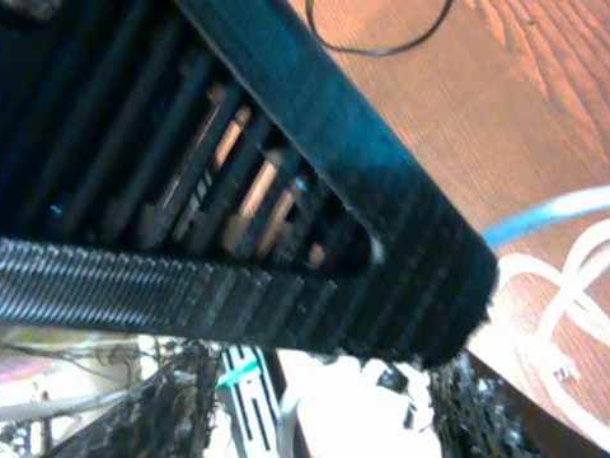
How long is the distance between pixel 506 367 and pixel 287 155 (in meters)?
0.376

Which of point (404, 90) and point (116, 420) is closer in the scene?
point (116, 420)

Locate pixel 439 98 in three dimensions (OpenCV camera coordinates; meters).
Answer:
(0.145, -0.140, 0.440)

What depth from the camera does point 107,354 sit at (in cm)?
197.8

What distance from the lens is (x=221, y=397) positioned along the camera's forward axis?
500 millimetres

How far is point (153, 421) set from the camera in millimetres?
69

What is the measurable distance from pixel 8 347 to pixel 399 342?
85.22 inches

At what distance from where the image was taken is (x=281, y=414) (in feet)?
1.481

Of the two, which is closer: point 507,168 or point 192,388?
point 192,388

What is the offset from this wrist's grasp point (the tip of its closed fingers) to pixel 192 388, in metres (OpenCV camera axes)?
(-0.024, -0.002, -0.011)

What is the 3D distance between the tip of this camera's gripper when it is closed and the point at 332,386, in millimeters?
373

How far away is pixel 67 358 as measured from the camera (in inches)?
77.58

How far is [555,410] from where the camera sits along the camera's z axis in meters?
0.329

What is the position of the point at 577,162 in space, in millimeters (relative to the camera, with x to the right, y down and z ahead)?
(240, -59, 355)

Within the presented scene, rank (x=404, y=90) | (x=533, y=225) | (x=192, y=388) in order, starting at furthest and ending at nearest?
(x=404, y=90), (x=533, y=225), (x=192, y=388)

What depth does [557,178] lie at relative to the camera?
0.361 meters

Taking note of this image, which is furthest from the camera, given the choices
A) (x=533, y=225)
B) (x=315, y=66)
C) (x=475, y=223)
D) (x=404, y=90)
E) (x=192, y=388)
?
(x=404, y=90)

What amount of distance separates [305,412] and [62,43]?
466 millimetres

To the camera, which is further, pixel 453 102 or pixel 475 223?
pixel 453 102

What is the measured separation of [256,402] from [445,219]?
0.473 meters

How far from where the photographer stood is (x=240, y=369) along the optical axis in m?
0.481

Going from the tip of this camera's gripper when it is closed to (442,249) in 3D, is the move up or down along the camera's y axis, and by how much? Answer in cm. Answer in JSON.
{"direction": "up", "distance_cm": 3.2}

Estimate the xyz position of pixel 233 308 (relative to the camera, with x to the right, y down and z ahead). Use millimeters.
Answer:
(-8, 9, 46)

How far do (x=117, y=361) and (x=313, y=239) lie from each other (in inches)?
84.86

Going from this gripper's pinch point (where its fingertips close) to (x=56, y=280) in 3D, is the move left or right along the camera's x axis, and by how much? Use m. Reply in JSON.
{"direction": "left", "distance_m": 0.027}

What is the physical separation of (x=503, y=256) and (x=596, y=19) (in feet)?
0.766

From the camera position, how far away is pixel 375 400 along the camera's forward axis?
414 millimetres
